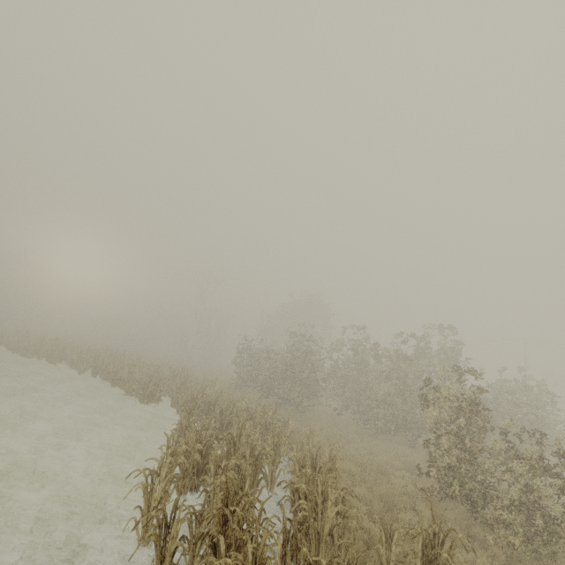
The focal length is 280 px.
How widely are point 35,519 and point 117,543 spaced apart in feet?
7.08

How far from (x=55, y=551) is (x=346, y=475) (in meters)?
8.00

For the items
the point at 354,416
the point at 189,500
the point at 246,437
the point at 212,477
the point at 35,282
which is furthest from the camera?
the point at 35,282

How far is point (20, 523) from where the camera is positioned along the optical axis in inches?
241

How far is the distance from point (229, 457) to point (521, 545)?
7092 mm

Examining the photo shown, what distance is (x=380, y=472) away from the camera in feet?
35.8

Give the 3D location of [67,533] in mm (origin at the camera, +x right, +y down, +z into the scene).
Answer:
(-4589, 5362, 6031)

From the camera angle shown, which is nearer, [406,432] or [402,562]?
[402,562]

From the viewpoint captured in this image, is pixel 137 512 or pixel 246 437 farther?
pixel 246 437

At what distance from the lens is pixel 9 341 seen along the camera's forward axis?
2616cm

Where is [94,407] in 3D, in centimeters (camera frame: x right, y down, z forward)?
(-1032, 684, 1547)

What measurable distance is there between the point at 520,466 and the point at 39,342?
33.5 m

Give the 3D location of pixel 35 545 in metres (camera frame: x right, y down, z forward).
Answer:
(-4.90, 5.22, 5.61)

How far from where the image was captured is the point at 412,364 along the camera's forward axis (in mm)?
16906

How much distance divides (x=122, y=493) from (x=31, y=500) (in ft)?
6.56

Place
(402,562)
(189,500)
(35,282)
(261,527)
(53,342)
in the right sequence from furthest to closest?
(35,282)
(53,342)
(189,500)
(402,562)
(261,527)

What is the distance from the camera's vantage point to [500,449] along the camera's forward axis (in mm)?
7711

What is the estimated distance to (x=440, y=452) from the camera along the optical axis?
857cm

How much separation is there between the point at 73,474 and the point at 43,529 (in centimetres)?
265

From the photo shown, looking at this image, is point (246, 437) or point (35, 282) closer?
point (246, 437)

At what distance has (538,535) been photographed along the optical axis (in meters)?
6.47

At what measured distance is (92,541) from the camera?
19.2 ft

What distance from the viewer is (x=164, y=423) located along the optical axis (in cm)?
1447
